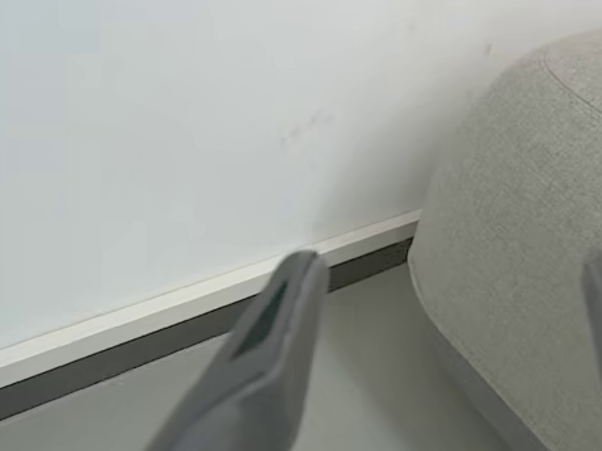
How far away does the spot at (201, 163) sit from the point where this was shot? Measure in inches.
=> I'd say 19.6 inches.
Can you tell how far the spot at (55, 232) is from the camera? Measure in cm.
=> The camera is 47.1 centimetres from the spot at (55, 232).
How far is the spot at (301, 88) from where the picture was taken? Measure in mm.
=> Estimated at 498 millimetres.
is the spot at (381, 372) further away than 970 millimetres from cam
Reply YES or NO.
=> NO
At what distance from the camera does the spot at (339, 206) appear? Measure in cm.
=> The spot at (339, 206) sits about 61.2 centimetres away.
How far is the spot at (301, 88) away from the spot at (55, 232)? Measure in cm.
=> Roughly 19.7 centimetres.
